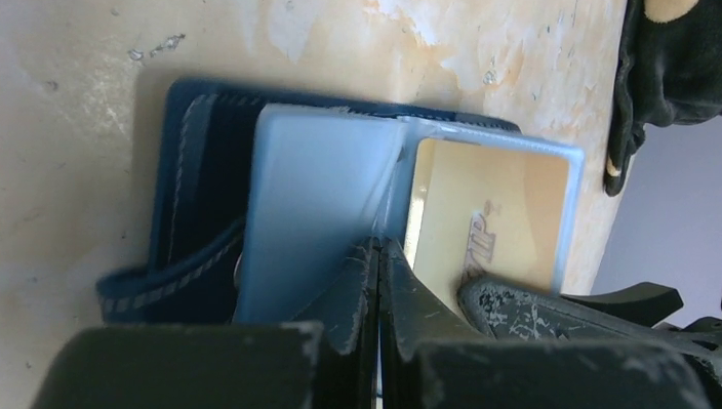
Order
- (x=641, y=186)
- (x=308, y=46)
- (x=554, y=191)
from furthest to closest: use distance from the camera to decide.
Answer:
(x=641, y=186) → (x=554, y=191) → (x=308, y=46)

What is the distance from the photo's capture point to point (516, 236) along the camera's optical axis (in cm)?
15.7

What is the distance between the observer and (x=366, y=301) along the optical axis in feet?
0.300

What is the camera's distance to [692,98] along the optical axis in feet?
1.154

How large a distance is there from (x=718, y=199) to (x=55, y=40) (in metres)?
0.669

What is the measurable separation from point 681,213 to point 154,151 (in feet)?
2.128

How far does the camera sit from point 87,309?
84 mm

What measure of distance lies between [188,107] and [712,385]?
169 millimetres

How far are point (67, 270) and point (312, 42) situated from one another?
0.067 m

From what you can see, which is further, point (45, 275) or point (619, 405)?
point (45, 275)

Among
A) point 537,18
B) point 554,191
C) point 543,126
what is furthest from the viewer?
point 543,126

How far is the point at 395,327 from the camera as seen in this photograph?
7.5 cm

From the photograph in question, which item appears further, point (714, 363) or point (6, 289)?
point (714, 363)

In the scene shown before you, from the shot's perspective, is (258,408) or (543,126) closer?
(258,408)

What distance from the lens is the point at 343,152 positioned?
0.106m

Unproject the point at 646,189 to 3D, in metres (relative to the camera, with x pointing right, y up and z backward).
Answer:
(0.381, 0.020, -0.573)

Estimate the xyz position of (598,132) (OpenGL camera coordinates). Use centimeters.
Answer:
(17.1, 5.2, -31.0)

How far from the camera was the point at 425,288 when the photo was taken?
0.328 ft

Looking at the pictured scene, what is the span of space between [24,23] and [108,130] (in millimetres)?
19

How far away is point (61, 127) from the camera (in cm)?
7.1

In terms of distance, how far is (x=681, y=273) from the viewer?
1.805ft

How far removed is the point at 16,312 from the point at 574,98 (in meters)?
0.261

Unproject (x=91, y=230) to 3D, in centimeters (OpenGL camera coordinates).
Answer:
(-4.8, -0.4, -8.0)
